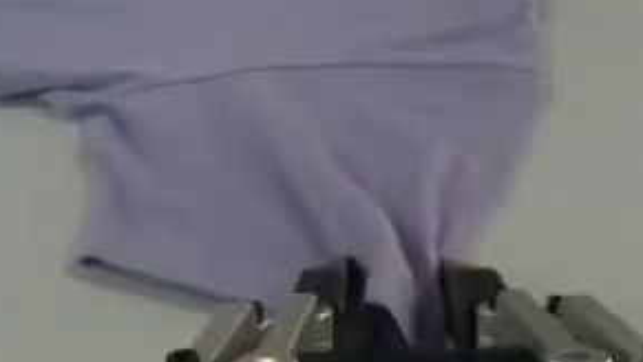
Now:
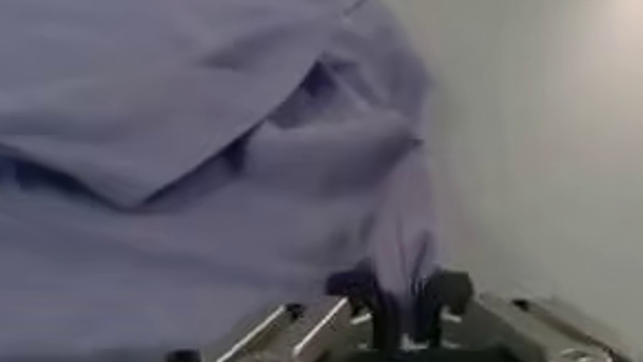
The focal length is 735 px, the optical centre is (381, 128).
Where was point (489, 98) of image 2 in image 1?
out of view
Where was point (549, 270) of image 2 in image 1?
out of view
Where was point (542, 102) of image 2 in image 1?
out of view
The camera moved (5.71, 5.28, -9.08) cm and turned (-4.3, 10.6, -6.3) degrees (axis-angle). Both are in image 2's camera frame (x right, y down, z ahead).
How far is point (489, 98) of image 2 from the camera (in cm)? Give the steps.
Same point in image 1: out of view, so can't triangulate
Depth by eye ≈ 36.9 cm
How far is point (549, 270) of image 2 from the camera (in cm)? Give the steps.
Same point in image 1: out of view, so can't triangulate
Depth by eye ≈ 28.1 cm
